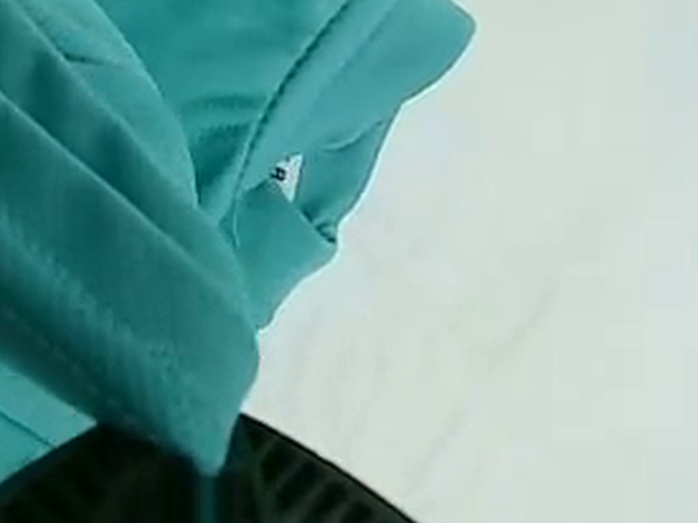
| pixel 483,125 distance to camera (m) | 0.271 |
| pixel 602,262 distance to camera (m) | 0.290 |
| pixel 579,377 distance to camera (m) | 0.287 |
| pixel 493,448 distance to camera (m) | 0.275 |
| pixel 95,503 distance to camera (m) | 0.112 |
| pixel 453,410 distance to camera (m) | 0.269 |
